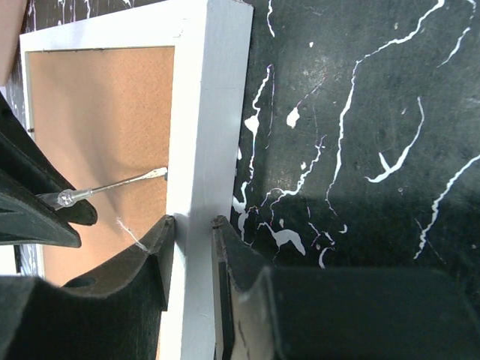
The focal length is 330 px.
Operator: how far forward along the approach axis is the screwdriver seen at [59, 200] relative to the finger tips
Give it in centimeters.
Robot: ~3 cm
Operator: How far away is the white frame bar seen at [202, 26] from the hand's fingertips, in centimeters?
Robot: ~8 cm
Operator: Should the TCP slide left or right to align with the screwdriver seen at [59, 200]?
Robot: Left
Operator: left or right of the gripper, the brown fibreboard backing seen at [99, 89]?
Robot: Left
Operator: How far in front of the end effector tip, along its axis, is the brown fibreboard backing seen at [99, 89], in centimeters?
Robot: ~11 cm
